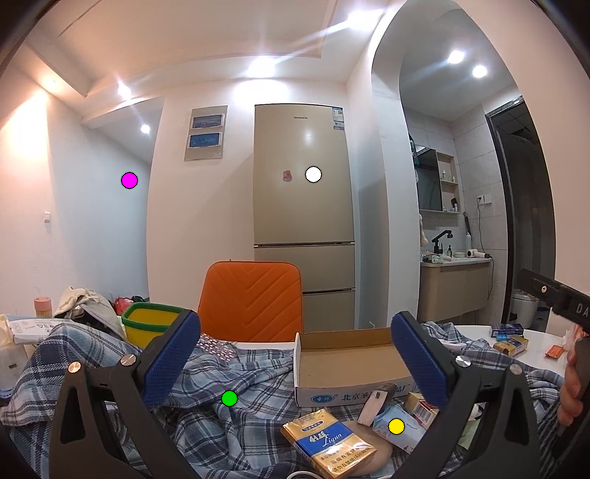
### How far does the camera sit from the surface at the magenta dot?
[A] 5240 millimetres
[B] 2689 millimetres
B

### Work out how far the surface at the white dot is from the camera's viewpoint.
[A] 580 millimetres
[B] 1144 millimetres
B

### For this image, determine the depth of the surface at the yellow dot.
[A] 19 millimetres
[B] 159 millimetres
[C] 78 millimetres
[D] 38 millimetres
B

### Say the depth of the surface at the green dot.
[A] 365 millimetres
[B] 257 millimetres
B

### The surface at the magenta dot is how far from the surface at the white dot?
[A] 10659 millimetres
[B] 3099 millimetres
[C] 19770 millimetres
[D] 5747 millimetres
B

